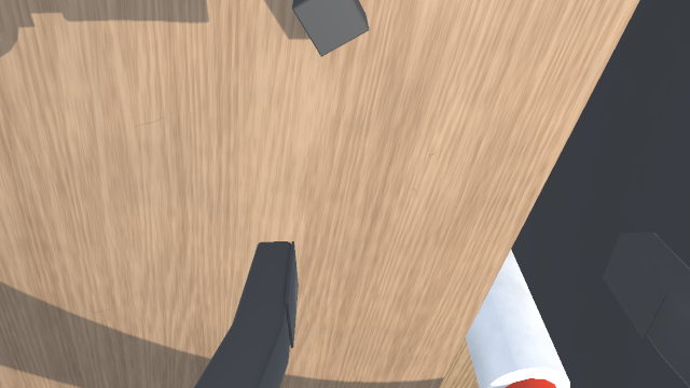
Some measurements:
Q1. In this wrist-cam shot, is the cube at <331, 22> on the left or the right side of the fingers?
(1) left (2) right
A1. 1

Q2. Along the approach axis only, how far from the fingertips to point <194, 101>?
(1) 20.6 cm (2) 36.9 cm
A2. 1

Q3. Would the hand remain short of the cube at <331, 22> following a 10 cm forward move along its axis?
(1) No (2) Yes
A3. 2

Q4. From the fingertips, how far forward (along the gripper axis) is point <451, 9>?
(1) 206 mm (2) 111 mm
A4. 1

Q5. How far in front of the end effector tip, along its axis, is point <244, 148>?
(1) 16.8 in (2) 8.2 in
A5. 2

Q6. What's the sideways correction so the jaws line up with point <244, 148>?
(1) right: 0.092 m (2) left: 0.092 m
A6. 2

